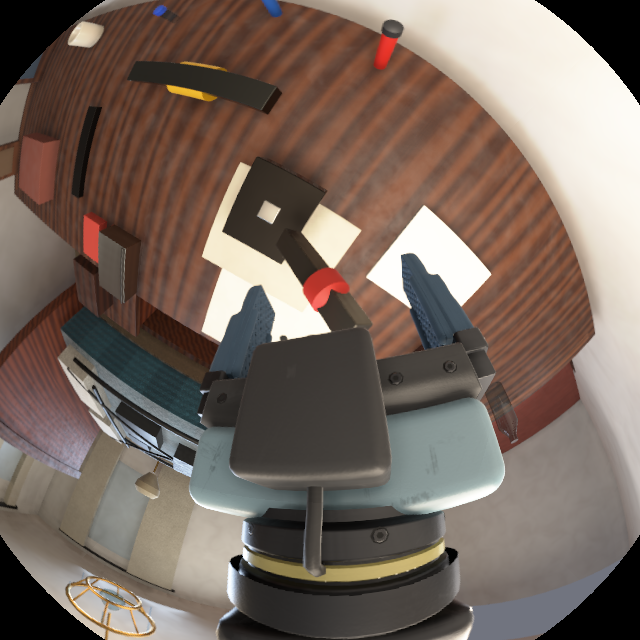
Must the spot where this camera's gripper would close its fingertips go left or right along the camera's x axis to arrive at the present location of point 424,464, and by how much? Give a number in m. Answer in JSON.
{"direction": "right", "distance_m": 0.016}

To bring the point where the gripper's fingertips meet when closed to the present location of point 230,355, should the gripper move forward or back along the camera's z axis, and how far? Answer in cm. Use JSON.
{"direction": "back", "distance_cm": 4.8}

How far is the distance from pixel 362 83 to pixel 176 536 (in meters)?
4.769

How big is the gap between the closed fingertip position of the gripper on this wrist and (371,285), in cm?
32.6

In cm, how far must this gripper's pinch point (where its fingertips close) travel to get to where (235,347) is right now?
7.8

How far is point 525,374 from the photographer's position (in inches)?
22.81

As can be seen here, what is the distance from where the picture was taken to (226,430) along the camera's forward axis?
0.219ft

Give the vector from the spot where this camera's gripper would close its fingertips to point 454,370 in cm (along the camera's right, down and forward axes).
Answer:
(3.2, 3.9, -9.5)

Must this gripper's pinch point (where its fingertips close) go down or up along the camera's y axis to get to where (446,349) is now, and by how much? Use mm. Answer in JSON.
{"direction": "down", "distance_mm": 33}

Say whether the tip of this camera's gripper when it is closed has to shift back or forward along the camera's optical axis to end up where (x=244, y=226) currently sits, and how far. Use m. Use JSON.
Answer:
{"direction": "forward", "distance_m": 0.185}

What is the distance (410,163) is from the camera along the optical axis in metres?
0.316

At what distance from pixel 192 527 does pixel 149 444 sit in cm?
279.0

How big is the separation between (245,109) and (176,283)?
0.429 metres

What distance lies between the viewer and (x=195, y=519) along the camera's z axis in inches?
96.79

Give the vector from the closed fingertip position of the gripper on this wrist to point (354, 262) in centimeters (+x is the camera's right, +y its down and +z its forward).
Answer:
(5.8, -8.8, 28.3)

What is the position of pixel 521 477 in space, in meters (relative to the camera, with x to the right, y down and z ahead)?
(3.478, 2.718, 2.245)

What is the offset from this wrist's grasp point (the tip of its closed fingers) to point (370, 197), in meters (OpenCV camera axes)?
(0.080, -0.192, 0.207)

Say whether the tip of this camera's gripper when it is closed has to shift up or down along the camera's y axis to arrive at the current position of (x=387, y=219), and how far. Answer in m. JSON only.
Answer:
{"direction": "up", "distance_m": 0.159}

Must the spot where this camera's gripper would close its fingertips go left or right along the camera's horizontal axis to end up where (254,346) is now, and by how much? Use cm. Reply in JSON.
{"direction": "left", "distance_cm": 4.6}

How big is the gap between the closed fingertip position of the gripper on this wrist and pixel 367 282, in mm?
322
